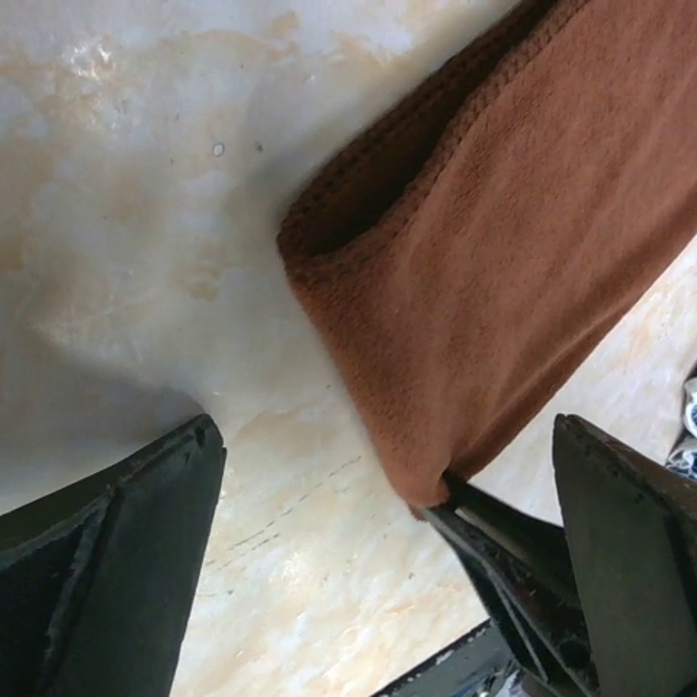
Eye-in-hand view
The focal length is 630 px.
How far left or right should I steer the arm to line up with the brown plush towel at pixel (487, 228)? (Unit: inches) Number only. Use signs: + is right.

+1.2

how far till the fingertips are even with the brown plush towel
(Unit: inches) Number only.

2.4

